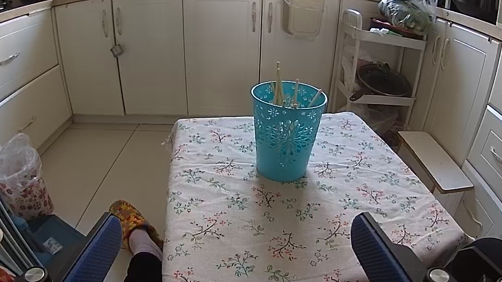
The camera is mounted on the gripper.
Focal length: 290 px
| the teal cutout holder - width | 0.110m |
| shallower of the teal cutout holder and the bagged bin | The teal cutout holder |
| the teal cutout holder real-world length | 0.193m |
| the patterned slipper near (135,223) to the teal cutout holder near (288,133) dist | 0.623m |
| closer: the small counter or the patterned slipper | The small counter |
